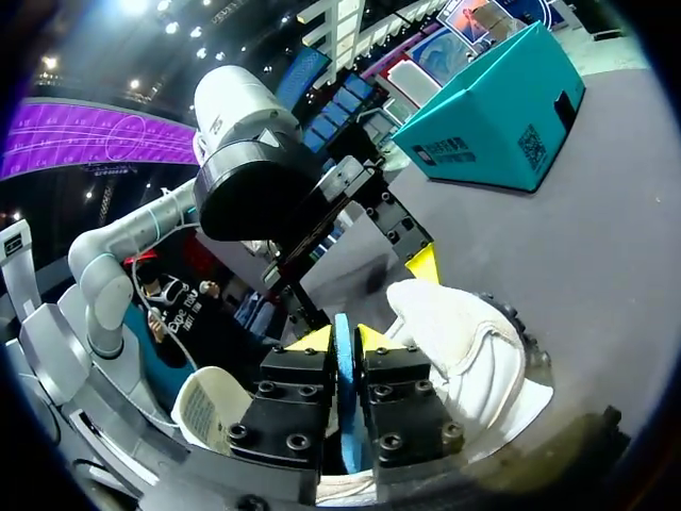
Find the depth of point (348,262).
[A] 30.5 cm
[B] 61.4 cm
B
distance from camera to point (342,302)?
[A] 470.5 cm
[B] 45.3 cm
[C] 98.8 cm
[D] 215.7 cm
B
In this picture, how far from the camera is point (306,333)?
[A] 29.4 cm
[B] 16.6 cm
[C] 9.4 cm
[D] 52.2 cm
B
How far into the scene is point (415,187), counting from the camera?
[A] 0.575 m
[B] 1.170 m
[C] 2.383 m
A
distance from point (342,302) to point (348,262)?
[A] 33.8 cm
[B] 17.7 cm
B
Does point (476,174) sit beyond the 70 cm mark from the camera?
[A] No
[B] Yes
A
